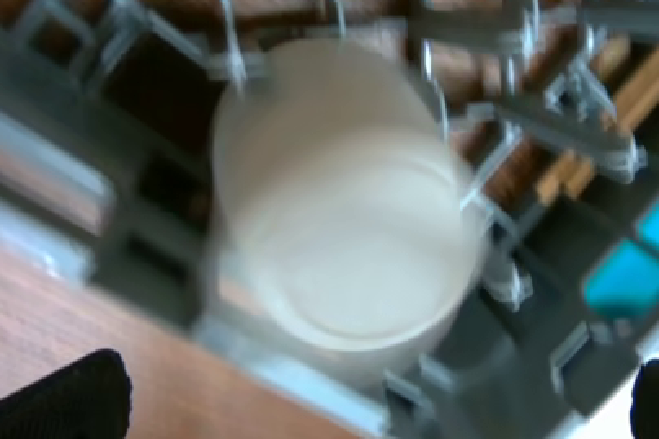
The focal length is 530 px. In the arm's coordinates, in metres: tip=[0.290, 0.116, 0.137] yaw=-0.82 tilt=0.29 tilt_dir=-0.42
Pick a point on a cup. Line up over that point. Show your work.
Cup: pixel (341, 216)
Where the gripper would land: (335, 270)
Error right in the picture ≈ 0.002 m
Error up in the picture ≈ 0.013 m
Picture right, in the arm's axes = (cos(yaw), sin(yaw)) = (cos(-0.82), sin(-0.82)) = (0.682, -0.731)
Picture up, in the arm's axes = (-sin(yaw), cos(yaw)) = (0.731, 0.682)
Move = error right * picture right + error up * picture up = 0.002 * (0.682, -0.731) + 0.013 * (0.731, 0.682) = (0.011, 0.007) m
Target = tip + move = (0.290, 0.116) + (0.011, 0.007) = (0.301, 0.123) m
Distance to move = sqrt(0.011^2 + 0.007^2) = 0.013 m
Lined up before the move (within 0.02 m)? 0.013 < 0.02, so yes
